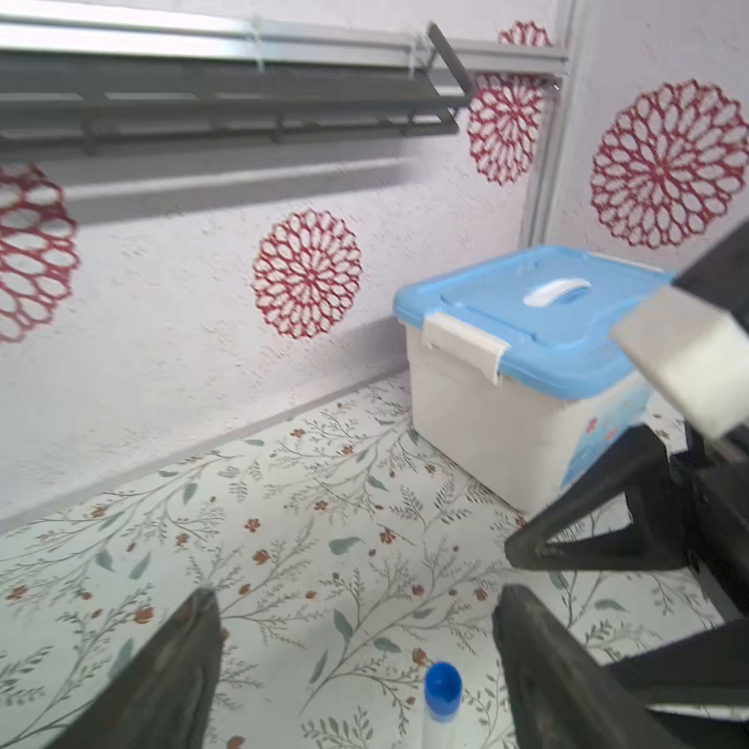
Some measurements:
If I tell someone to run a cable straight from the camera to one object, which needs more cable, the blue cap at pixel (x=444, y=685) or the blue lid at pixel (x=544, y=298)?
the blue lid
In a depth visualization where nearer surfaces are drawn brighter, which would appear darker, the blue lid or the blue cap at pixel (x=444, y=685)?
the blue lid
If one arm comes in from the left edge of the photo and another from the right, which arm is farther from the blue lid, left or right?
left
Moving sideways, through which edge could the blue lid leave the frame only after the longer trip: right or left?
left
